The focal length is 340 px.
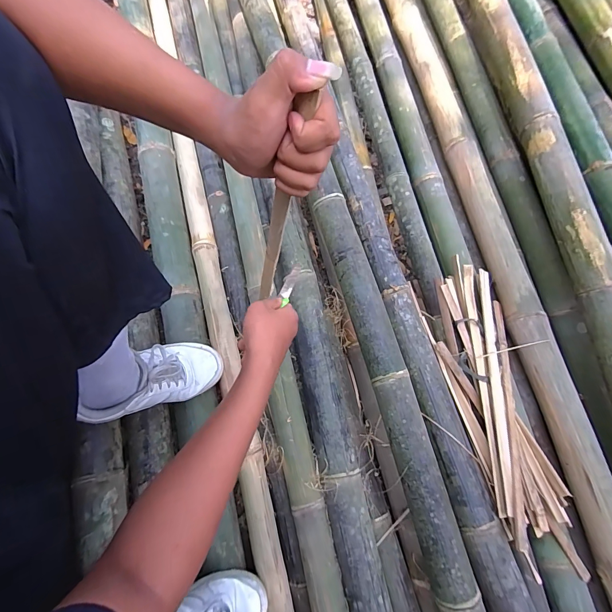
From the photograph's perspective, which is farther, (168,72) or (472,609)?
(472,609)

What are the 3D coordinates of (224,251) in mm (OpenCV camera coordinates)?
(-189, -128, 786)

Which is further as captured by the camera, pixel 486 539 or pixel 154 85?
pixel 486 539

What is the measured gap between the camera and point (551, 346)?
0.755 meters

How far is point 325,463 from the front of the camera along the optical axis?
602 mm

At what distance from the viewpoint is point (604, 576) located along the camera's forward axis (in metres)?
0.641

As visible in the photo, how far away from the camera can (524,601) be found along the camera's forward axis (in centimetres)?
57.7

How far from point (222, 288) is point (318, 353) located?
0.873 feet

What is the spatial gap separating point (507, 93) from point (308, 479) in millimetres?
1124

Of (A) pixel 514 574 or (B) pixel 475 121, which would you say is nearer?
(A) pixel 514 574

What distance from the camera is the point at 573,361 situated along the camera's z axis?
2.655 feet

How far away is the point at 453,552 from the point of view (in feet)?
1.792

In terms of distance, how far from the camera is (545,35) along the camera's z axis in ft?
3.355

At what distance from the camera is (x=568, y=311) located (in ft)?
2.720

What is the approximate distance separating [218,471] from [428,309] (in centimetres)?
61.6

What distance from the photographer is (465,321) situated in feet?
2.423

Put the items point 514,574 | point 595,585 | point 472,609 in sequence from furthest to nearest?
point 595,585, point 514,574, point 472,609

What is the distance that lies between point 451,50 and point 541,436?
1.211 m

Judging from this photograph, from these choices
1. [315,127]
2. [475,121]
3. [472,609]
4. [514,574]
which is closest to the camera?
[315,127]

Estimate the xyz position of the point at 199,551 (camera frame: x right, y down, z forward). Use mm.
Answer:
(-101, 234, 320)

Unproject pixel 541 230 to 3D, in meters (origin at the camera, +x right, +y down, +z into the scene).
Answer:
(0.627, -0.201, 0.896)

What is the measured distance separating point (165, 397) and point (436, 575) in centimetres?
53.2

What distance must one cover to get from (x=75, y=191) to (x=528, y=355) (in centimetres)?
86.9
